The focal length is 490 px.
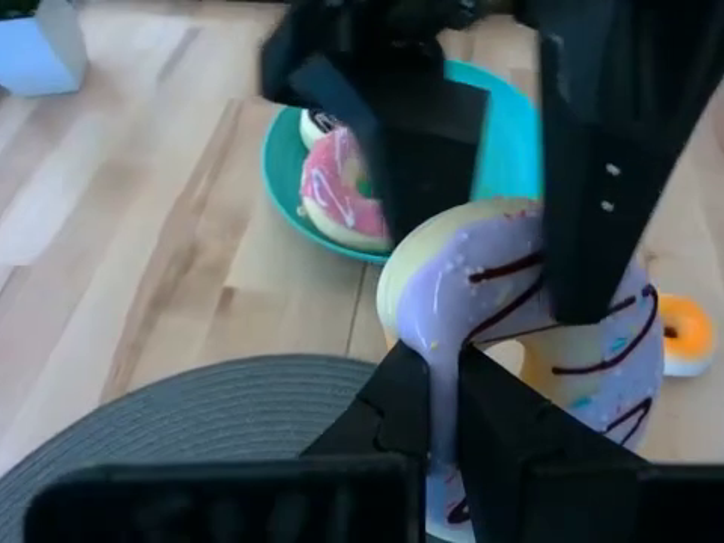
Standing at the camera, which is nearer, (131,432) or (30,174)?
(131,432)

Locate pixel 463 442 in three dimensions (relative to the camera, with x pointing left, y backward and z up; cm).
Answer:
(-1.8, -8.4, -3.0)

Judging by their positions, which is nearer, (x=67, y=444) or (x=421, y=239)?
(x=421, y=239)

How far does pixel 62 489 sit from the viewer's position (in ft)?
0.12

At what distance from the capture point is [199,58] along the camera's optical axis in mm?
439

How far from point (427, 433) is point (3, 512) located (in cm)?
27.8

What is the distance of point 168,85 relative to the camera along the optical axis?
1.388 ft

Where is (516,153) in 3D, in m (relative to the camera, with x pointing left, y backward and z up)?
(-0.108, -0.333, 0.082)

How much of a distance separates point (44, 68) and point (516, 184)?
0.38 meters

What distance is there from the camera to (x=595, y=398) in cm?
11.2

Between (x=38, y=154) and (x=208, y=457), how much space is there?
0.28 metres

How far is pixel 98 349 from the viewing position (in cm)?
29.6

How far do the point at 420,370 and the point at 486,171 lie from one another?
277 millimetres

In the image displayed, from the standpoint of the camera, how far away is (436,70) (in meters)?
0.15

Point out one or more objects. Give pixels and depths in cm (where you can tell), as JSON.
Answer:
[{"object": "bright pink donut", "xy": [347, 190], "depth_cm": 29.4}, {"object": "pale lilac-pink frosted ring donut", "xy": [518, 308]}]

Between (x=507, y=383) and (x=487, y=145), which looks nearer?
(x=507, y=383)

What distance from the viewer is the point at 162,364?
11.27 inches

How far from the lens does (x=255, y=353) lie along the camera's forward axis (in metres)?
0.28
